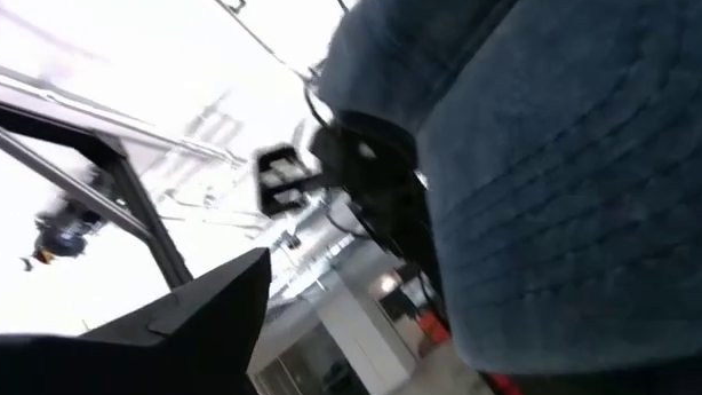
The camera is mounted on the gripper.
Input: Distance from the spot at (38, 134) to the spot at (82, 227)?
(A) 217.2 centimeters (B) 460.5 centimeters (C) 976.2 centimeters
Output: A
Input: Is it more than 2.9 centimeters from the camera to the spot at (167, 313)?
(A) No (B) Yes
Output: B
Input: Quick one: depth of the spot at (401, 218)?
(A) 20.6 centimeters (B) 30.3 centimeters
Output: B
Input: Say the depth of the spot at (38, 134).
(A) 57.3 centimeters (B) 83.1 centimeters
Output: A
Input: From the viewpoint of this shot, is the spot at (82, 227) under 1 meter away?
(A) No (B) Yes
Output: A
